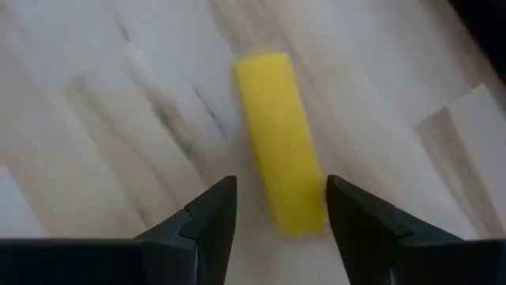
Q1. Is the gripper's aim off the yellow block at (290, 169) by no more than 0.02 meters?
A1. Yes.

